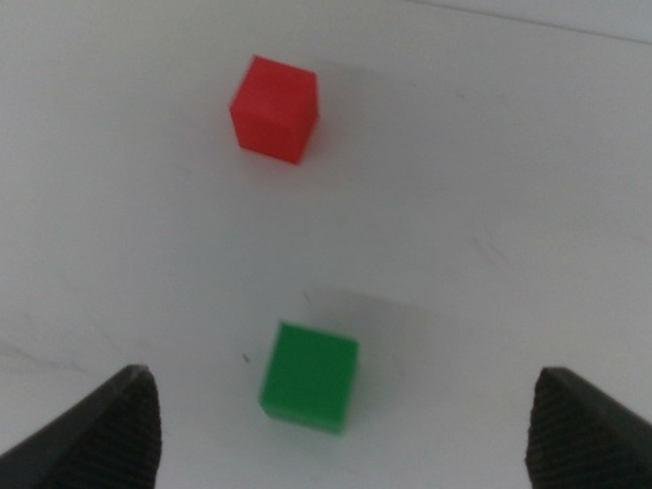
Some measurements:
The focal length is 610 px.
<question>Work out how far the green cube @ (310, 375) is from the red cube @ (275, 107). Measure in centimetres. Leave out the unit.</question>
<answer>20.0</answer>
<question>What is the depth value of the green cube @ (310, 375) (centimetres)? Leave out the unit.</question>
<answer>36.8</answer>
<question>Answer this for the image: pixel (630, 425) closer to the camera than the red cube @ (275, 107)?</question>
<answer>yes</answer>
<question>Tell me how far into the scene pixel (50, 232) sits, measured from the camera. Measure in centimetres. Leave out the unit.</question>
<answer>46.6</answer>
<question>Is pixel (93, 192) nearer to the point the photo was taken from than pixel (232, 383)?</question>
<answer>no</answer>
<question>depth from camera for pixel (143, 148)
Measure in centimetres. Leave out the unit.</question>
<answer>49.9</answer>
